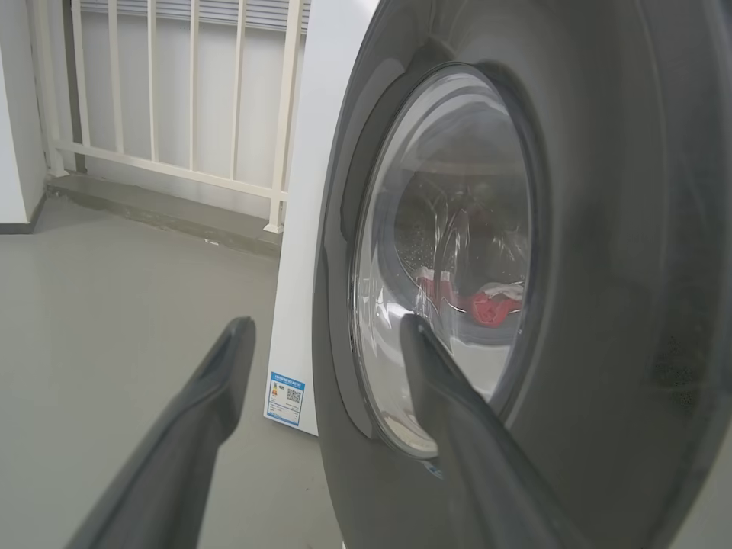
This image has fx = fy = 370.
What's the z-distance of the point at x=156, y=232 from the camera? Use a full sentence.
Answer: Relative to the camera, the point at x=156, y=232 sits at a depth of 162.0 cm.
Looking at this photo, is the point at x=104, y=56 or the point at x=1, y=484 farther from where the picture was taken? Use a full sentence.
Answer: Of the point at x=104, y=56 and the point at x=1, y=484, the one with the larger depth is the point at x=104, y=56.
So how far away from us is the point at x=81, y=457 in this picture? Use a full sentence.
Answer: The scene depth at the point at x=81, y=457 is 57.2 cm.
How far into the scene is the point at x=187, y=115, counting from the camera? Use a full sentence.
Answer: The distance between the lens and the point at x=187, y=115 is 144.6 cm.
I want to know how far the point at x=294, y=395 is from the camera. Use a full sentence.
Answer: Measured from the camera, the point at x=294, y=395 is 67.7 cm away.
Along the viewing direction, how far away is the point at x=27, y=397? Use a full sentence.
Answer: Relative to the camera, the point at x=27, y=397 sits at a depth of 65.3 cm.
